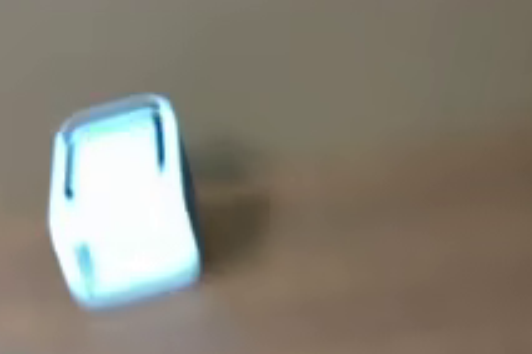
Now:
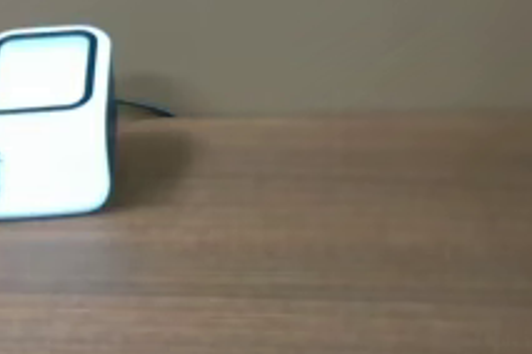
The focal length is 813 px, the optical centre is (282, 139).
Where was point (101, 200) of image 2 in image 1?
[192, 272]
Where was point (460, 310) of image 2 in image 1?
out of view
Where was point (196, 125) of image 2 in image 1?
[268, 181]
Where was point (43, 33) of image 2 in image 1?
[110, 111]
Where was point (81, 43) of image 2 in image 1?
[146, 114]
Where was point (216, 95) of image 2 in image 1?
[285, 147]
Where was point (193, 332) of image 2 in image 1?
out of view
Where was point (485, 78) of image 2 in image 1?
out of view
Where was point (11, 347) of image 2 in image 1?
out of view
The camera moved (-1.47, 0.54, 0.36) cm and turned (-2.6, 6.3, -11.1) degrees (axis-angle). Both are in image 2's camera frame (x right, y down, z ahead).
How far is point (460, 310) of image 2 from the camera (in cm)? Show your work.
Same point in image 1: out of view, so can't triangulate
Depth by eye ≈ 41.1 cm
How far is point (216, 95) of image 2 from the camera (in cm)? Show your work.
Same point in image 1: (285, 147)
Lens distortion: small
Without the rotation = (285, 147) rotated by (2.6, -6.3, 11.1) degrees = (198, 102)
Disparity in x = 198 - 216 = -18 px
Pixels from centre = 198 - 282 = -84 px
Depth = (focal length · move right - pixels from centre · move ahead) / disparity = (813 · (-1.47) - (-84) · 0.36) / (-18) = (-1195.11 - (-30.24)) / (-18) = -1164.87 / (-18) = 64.7 cm
